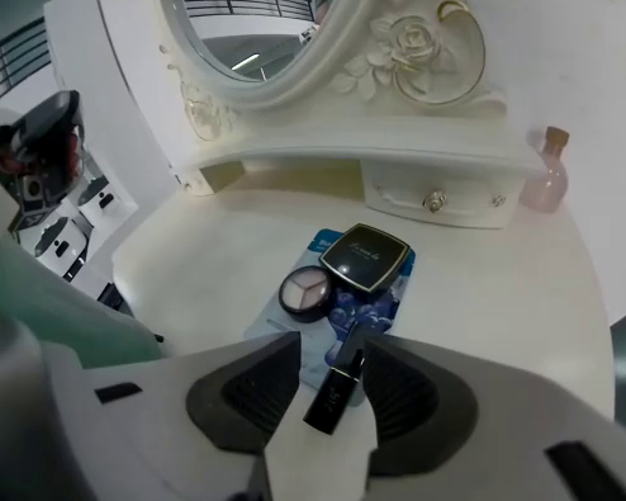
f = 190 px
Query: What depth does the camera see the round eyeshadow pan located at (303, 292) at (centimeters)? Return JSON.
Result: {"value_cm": 17}
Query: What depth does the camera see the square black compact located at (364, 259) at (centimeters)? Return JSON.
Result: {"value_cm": 17}
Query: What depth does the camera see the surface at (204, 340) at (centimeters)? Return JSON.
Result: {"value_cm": 18}
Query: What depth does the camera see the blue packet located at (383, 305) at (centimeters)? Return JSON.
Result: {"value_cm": 15}
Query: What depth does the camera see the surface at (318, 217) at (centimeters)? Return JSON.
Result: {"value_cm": 27}
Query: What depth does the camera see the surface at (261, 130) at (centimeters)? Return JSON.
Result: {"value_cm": 37}
